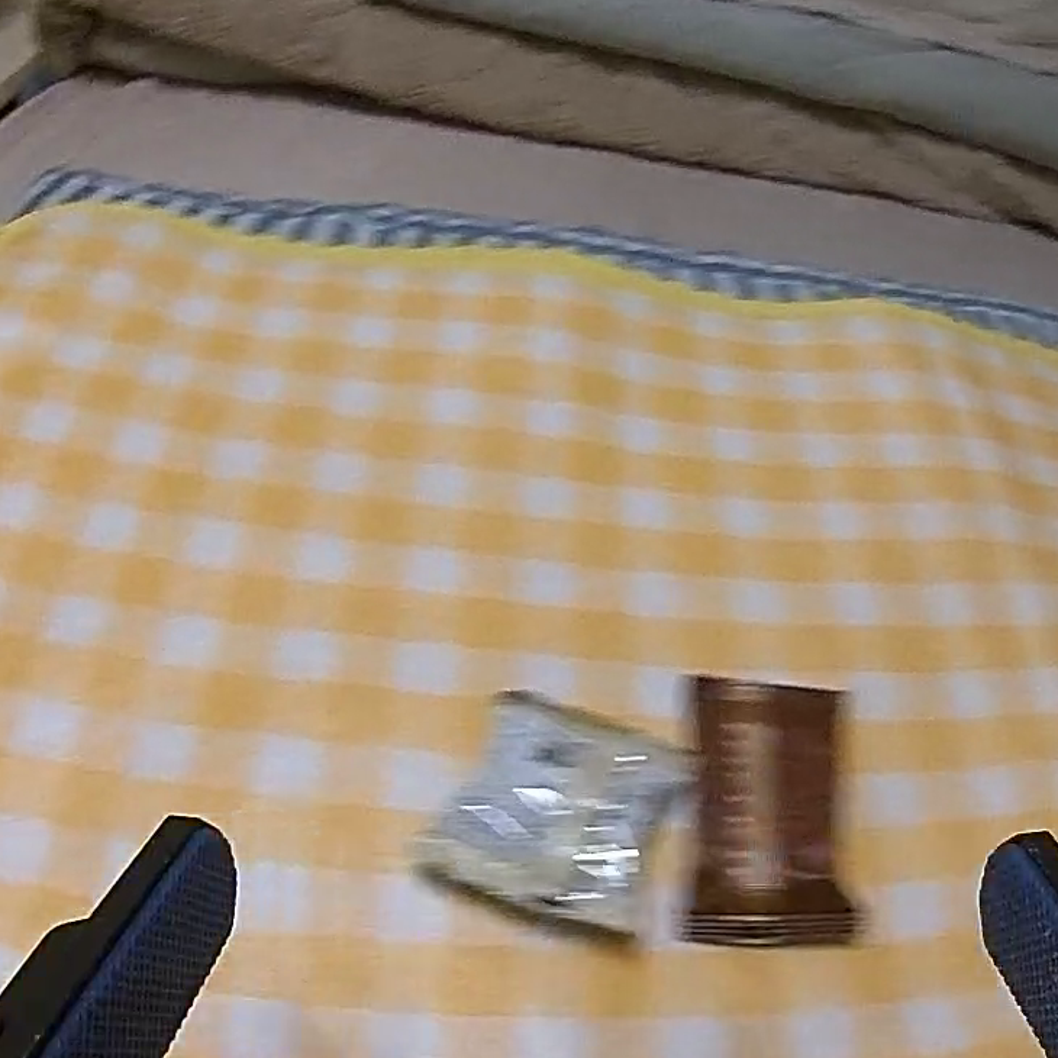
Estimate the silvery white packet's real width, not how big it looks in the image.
Best guess: 59 mm.

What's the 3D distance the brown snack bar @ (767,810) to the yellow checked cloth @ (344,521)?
approx 173 mm

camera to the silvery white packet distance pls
The camera is 258 mm from the silvery white packet.

